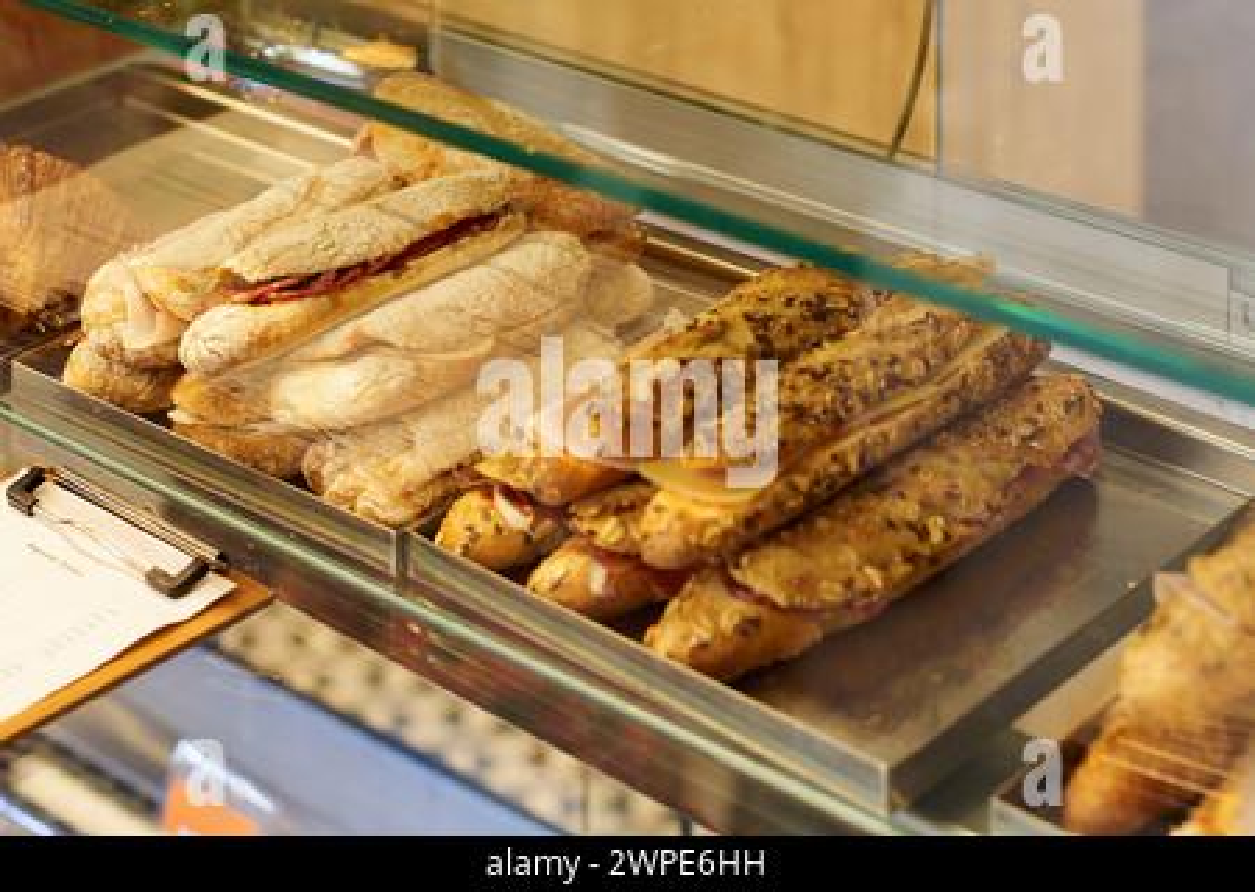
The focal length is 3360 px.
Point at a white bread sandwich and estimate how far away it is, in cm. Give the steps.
Pixel: (347, 266)
Edges: (179, 349), (511, 190)
Size in pixels = √((511 - 179)² + (349 - 190)²) = 368 px
Physical size ≈ 18.5 cm
Depth = focal length · physical size / size in pixels = 3360 · 18.5 / 368 = 168.9 cm
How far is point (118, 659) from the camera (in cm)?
165.8
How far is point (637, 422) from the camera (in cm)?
153.9
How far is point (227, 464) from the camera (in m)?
1.695
